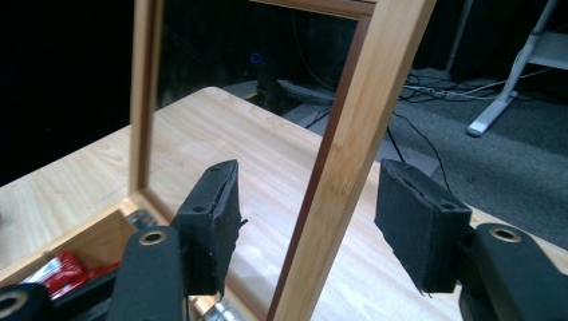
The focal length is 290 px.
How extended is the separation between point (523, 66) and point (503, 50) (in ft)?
0.82

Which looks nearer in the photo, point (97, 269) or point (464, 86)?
point (97, 269)

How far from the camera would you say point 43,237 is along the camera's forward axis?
1.194ft

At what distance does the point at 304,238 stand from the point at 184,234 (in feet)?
0.31

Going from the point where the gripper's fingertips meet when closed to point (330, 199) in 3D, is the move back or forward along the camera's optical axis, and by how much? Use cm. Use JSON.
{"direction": "forward", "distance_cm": 2.8}

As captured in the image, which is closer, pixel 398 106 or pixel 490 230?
pixel 490 230

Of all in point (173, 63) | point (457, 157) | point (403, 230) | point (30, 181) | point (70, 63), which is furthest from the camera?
point (457, 157)

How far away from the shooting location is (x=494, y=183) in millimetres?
1206

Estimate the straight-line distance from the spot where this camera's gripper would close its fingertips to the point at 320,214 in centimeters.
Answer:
3.9

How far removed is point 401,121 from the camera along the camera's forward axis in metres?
1.58

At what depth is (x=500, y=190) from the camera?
1.18 m

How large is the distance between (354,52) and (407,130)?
152.8cm

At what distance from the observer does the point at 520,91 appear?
5.457ft

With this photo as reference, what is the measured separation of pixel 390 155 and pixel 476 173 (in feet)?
1.19

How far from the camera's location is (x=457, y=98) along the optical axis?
1.70 metres

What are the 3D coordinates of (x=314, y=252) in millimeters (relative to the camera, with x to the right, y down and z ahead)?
(16, 48, 151)

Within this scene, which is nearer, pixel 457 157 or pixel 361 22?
pixel 361 22

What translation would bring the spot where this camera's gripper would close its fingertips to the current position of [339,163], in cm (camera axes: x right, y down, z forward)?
(1.7, -0.5, 2.1)

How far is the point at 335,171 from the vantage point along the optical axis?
136 mm

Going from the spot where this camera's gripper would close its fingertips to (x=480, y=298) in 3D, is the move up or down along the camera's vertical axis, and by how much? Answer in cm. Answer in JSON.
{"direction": "down", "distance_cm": 2.4}

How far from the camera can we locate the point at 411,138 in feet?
4.80

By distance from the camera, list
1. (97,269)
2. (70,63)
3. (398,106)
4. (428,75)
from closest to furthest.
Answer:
(97,269) → (70,63) → (398,106) → (428,75)

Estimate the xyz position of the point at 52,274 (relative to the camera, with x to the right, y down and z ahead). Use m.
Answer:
(-0.203, 0.101, 0.254)

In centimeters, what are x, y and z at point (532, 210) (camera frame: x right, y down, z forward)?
(94.8, 19.2, 110.1)

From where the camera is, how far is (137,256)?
0.198ft

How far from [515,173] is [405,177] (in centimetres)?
150.2

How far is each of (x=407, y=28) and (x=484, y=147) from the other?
1.56 metres
